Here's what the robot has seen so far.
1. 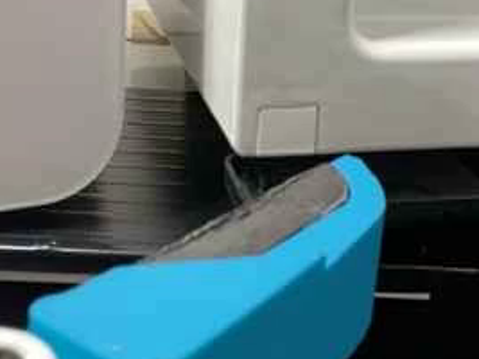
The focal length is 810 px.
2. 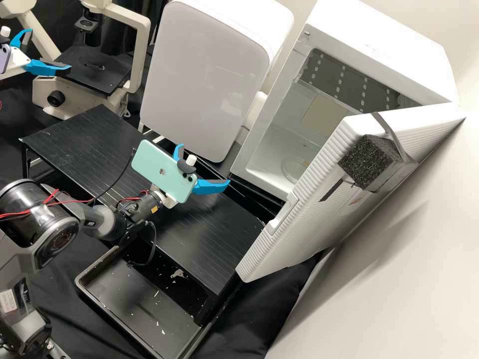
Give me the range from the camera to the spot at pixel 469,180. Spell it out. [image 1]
twenty-seven centimetres

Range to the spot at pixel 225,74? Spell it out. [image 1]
twenty-four centimetres

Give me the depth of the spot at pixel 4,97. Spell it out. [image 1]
twenty-four centimetres

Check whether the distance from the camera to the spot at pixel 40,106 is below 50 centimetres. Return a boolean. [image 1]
true

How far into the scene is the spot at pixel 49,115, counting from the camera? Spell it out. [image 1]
twenty-five centimetres

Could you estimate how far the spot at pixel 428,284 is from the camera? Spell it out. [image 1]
twenty-six centimetres

